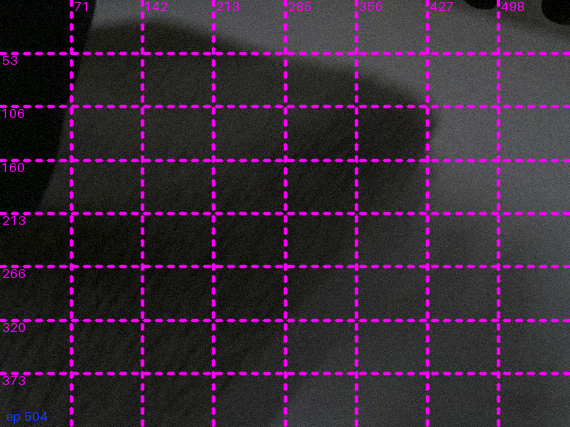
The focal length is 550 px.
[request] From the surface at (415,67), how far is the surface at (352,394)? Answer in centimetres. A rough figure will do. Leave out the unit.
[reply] 31
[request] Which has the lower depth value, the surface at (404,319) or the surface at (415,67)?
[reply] surface at (404,319)
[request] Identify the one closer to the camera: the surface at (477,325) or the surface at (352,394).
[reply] surface at (352,394)
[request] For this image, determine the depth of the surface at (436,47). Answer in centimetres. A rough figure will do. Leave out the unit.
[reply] 47
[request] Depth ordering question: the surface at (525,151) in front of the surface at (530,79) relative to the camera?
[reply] Yes.
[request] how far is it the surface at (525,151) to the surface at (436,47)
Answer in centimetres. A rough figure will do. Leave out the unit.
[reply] 19
